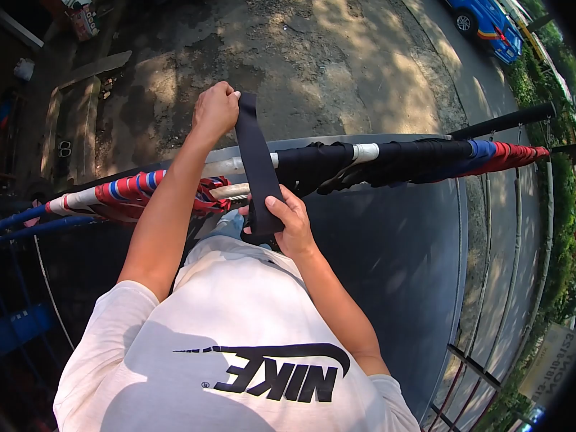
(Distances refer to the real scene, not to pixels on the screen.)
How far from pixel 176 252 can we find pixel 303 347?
0.742ft

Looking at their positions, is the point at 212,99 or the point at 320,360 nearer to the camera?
the point at 320,360

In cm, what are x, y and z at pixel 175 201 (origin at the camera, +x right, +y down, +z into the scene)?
(-15.6, -2.0, 27.9)

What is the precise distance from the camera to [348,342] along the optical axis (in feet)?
1.121

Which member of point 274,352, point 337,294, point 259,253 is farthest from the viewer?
point 259,253

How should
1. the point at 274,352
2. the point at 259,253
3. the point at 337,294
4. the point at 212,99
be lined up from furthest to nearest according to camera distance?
the point at 259,253 > the point at 337,294 > the point at 212,99 > the point at 274,352

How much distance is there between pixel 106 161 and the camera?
2127mm

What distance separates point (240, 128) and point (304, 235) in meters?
0.214

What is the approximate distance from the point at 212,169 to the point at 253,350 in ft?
0.928

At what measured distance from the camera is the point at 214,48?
2.271 metres

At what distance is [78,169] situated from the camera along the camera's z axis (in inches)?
77.05

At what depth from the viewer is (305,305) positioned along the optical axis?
0.328 meters

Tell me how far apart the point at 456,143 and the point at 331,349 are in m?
0.554

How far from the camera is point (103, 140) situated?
85.16 inches

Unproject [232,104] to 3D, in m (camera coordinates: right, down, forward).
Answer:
(-0.091, -0.186, 0.328)

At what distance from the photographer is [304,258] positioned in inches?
14.50

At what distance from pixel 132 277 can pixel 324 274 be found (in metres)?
0.303

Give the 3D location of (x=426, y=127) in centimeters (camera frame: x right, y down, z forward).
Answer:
(221.4, -136.4, 279.5)

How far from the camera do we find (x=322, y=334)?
0.909 ft

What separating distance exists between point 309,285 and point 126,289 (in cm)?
29.1

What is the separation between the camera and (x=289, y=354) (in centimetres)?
21.1
